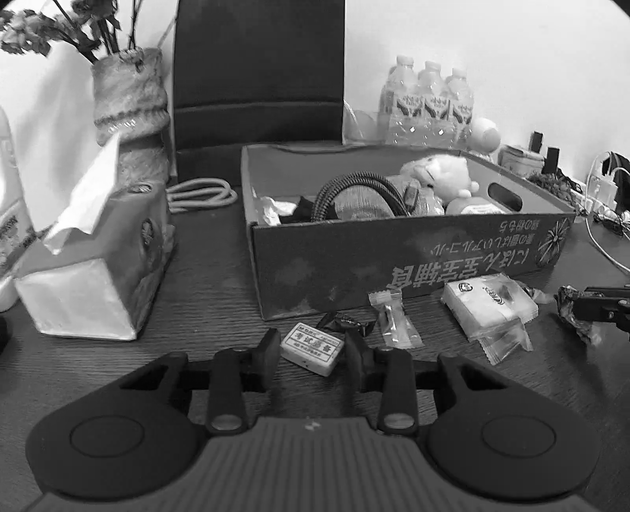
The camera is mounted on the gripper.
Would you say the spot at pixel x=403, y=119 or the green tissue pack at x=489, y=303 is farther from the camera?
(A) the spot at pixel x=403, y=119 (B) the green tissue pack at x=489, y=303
(A) the spot at pixel x=403, y=119
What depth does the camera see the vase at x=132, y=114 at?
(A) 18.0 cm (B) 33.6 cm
(B) 33.6 cm
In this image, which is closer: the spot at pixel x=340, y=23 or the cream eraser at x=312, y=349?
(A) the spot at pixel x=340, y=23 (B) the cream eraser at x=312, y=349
(B) the cream eraser at x=312, y=349
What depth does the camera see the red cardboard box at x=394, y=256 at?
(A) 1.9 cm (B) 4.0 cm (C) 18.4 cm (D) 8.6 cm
(C) 18.4 cm
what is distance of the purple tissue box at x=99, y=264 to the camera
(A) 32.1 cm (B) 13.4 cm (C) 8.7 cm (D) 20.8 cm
(B) 13.4 cm
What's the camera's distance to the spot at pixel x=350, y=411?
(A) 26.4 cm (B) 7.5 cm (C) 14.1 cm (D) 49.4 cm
(C) 14.1 cm
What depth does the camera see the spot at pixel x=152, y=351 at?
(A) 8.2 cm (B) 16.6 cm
(B) 16.6 cm
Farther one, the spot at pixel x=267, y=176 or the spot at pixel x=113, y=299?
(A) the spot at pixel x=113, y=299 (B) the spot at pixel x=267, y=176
(B) the spot at pixel x=267, y=176
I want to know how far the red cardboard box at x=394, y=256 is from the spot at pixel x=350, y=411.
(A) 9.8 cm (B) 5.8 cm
(A) 9.8 cm
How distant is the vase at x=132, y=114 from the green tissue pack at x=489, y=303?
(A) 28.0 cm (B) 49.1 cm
(B) 49.1 cm
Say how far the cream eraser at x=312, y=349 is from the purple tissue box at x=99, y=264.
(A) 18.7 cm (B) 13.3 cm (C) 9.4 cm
(B) 13.3 cm
